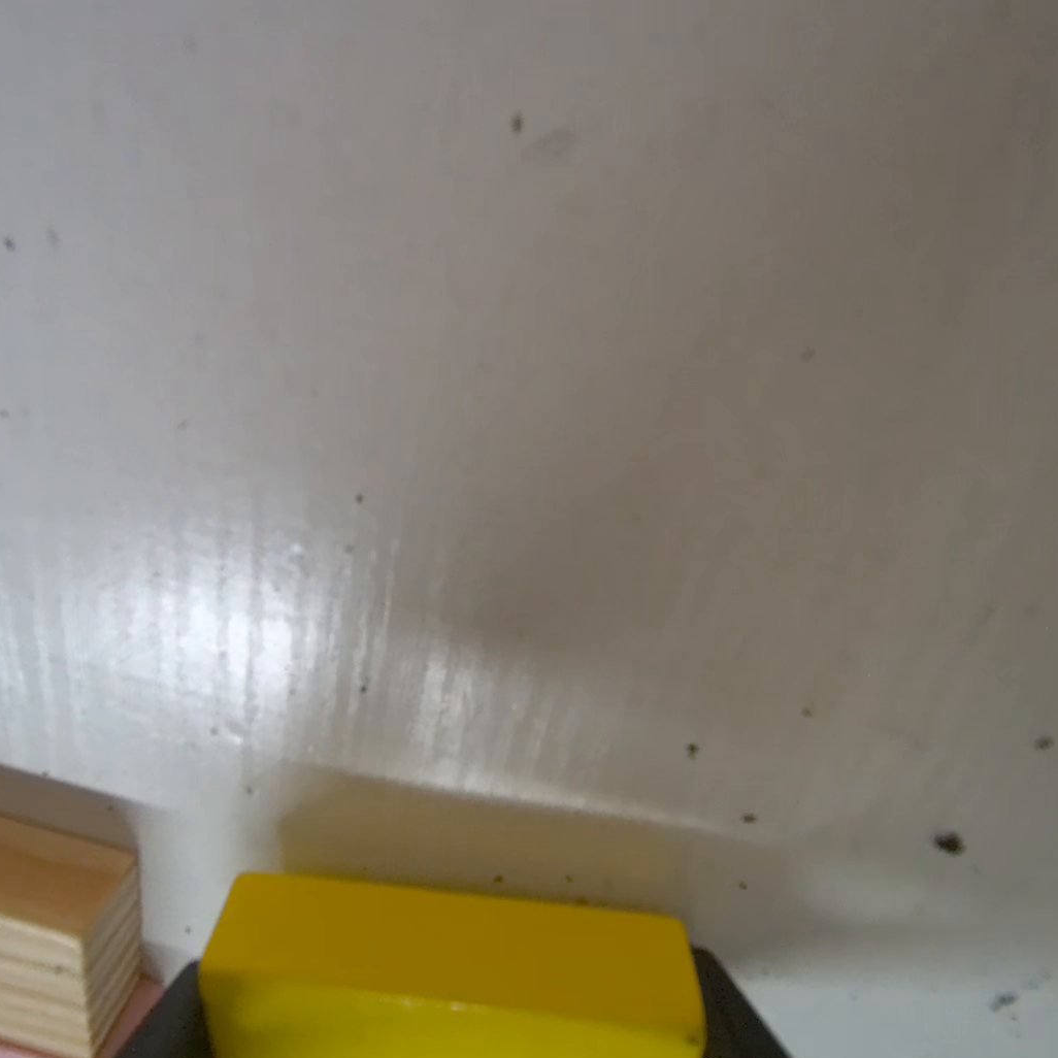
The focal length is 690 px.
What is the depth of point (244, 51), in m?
0.060
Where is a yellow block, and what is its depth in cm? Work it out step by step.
Pixel: (414, 1016)
Edge pixels: (201, 992), (702, 1051)
Size in pixels = √((702 − 201)² + (1051 − 992)²) = 504 px
Real size ≈ 5.8 cm
Distance from the camera = focal length × real size ÷ size in pixels = 690 × 5.8 ÷ 504 = 7.9 cm
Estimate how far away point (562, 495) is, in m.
0.074
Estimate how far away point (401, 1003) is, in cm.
8.0
